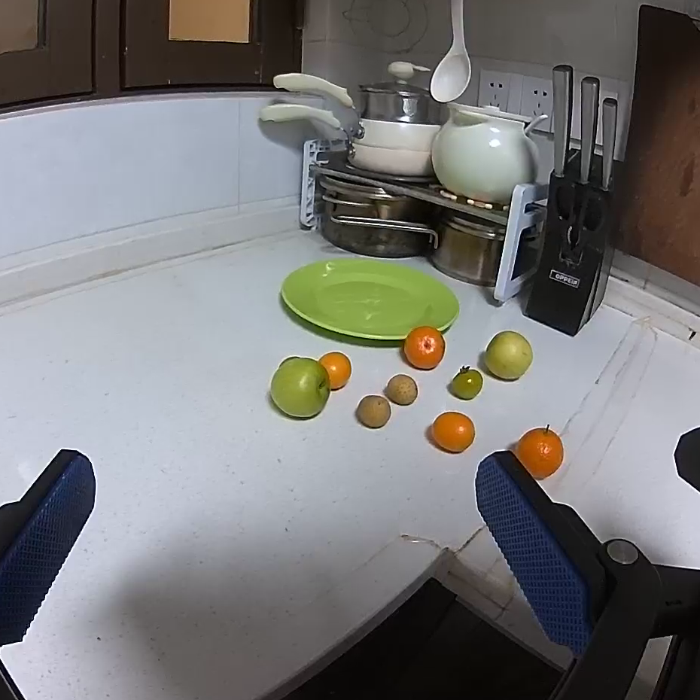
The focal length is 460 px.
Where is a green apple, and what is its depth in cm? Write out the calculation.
Pixel: (300, 387)
Endpoints: (287, 414), (314, 360)
Size in the image = sqrt((314 - 287)**2 + (414 - 360)**2) = 60 px
Physical size ~ 4.9 cm
Distance = focal length * physical size / size in the image = 460 * 4.9 / 60 = 37.6 cm
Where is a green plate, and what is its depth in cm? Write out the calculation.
Pixel: (359, 298)
Endpoints: (282, 284), (458, 313)
Size in the image = sqrt((458 - 282)**2 + (313 - 284)**2) = 178 px
Physical size ~ 22.1 cm
Distance = focal length * physical size / size in the image = 460 * 22.1 / 178 = 57.1 cm
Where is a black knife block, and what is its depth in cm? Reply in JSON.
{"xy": [576, 244], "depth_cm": 49.6}
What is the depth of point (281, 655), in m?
0.205
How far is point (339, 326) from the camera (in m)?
0.503
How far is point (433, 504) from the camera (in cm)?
30.4
